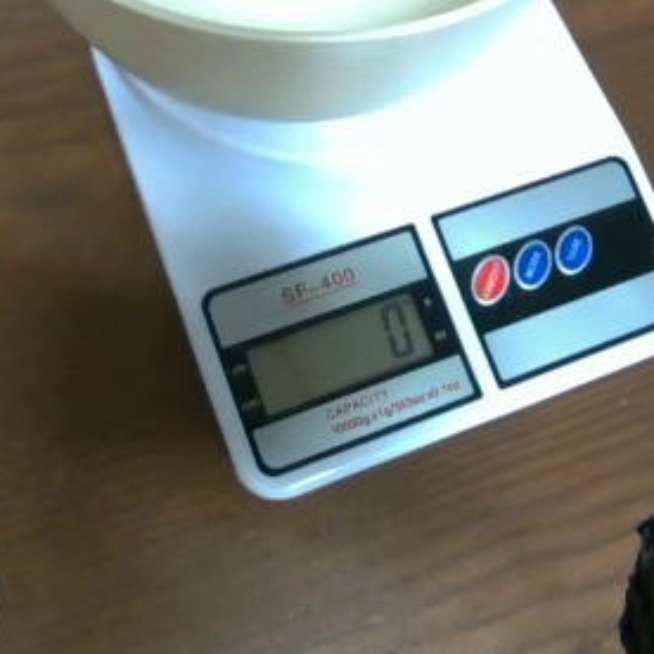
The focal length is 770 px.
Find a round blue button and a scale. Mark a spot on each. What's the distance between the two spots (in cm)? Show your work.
Round blue button: at (574, 247), depth ≈ 23.6 cm
Scale: at (420, 254), depth ≈ 23.0 cm
Offset in the image plane ≈ 4.8 cm
Depth offset = 23.6 − 23.0 = 0.6 cm
Straight-line distance = √(offset in the image plane² + depth offset²) = √(4.8² + 0.6²) = 4.8 cm
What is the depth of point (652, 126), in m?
0.274
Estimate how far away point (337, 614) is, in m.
0.216
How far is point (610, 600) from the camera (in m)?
0.222
